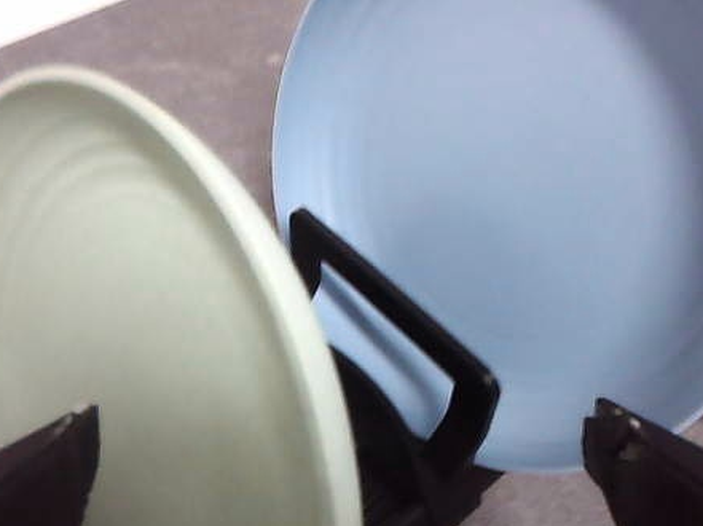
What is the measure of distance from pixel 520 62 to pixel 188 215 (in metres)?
0.146

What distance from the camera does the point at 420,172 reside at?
0.946ft

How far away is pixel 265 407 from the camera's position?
0.476 feet

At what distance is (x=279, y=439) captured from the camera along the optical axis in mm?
141

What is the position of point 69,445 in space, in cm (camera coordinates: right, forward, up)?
(-3.9, 9.9, -2.5)

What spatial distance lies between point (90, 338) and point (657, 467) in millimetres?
147

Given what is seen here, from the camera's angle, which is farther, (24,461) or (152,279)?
(152,279)

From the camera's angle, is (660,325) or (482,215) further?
(482,215)

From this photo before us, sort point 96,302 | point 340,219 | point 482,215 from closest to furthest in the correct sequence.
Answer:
point 96,302 < point 482,215 < point 340,219

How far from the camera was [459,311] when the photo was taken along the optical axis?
277 millimetres

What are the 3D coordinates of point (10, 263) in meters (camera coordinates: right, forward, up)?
(-0.101, 0.215, 0.000)

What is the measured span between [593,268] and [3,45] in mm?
427

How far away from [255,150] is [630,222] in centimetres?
25.3

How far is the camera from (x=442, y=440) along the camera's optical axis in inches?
9.88

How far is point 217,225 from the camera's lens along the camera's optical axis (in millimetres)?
151

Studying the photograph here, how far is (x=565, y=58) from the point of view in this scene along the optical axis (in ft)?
0.794

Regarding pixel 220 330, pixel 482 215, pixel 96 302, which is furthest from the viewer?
pixel 482 215

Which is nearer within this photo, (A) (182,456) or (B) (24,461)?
(B) (24,461)

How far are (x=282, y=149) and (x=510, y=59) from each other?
103mm

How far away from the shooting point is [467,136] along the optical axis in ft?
0.894

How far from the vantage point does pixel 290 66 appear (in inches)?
11.69

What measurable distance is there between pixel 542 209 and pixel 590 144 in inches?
1.08

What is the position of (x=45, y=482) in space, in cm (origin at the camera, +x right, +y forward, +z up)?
(-3.9, 9.1, -2.8)
